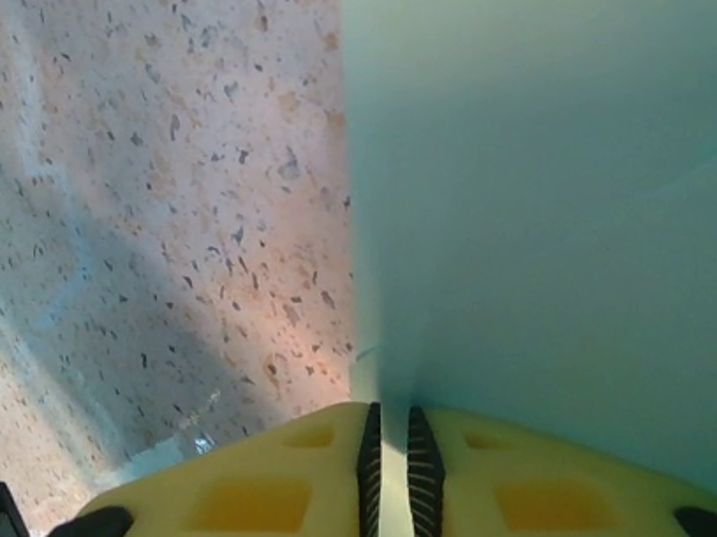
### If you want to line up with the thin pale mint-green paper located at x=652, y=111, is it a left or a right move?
right

